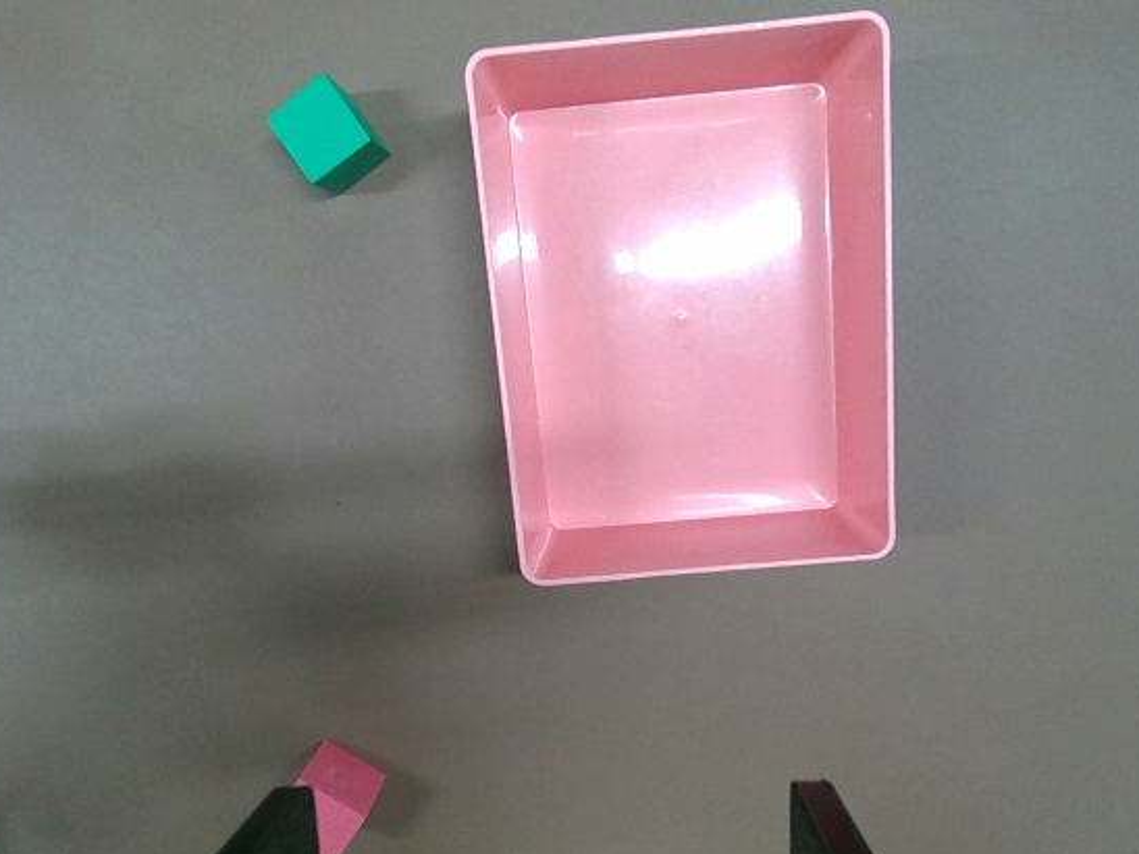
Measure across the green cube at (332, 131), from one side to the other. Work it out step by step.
True size ≈ 5.2 cm
Edges: (296, 160), (360, 111)
Apparent size = sqrt((360 - 296)^2 + (160 - 111)^2) = 81 px
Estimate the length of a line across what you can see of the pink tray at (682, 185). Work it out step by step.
True size ≈ 24.2 cm
Edges: (496, 321), (889, 283)
Apparent size = sqrt((889 - 496)^2 + (321 - 283)^2) = 395 px
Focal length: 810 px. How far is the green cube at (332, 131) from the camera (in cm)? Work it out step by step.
Distance = focal length * true size / apparent size = 810 * 5.2 / 81 = 52.0 cm
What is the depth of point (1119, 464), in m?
0.59
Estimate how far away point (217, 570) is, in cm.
62.8
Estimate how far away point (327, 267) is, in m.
0.57
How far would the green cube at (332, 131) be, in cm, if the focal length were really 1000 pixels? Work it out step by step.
Distance = focal length * true size / apparent size = 1000 * 5.2 / 81 = 64.2 cm
